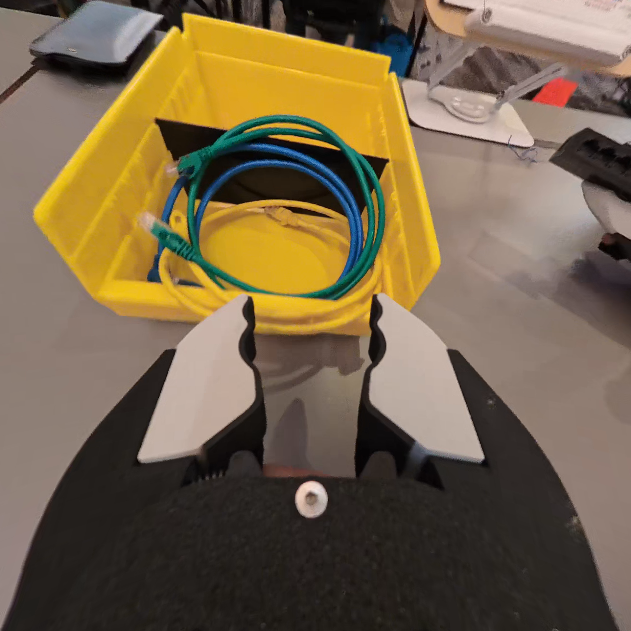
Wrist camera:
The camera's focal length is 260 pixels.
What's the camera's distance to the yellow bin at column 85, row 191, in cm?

Approximately 15.3 centimeters.

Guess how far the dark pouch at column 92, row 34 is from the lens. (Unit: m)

Approximately 0.366 meters.

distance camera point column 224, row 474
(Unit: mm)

Approximately 68 millimeters.

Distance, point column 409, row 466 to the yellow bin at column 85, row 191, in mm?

Approximately 210 millimeters.

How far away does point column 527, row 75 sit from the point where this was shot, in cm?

Approximately 256.7 centimeters.

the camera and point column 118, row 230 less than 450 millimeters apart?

Yes.

